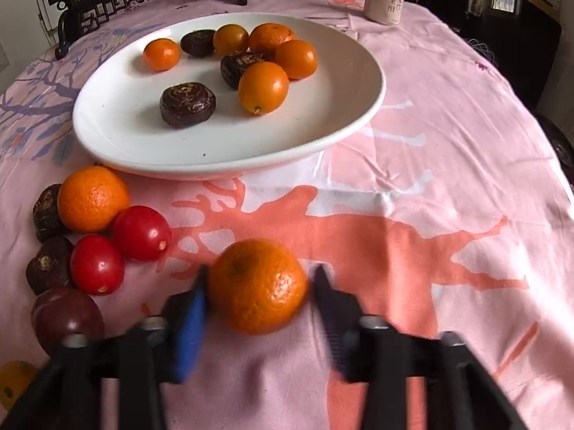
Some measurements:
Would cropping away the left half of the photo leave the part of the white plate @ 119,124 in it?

no

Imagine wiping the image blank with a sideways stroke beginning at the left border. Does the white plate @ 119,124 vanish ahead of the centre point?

yes

